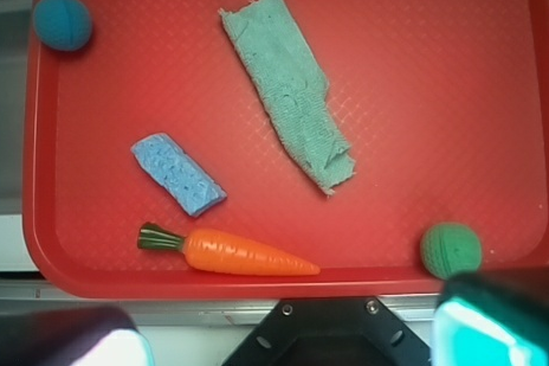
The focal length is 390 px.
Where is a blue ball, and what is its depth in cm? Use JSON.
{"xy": [64, 21], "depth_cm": 27.2}
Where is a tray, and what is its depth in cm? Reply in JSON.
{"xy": [469, 81], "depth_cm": 30.6}
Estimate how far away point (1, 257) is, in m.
0.29
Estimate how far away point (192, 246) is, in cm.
27.0
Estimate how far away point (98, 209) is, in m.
0.29
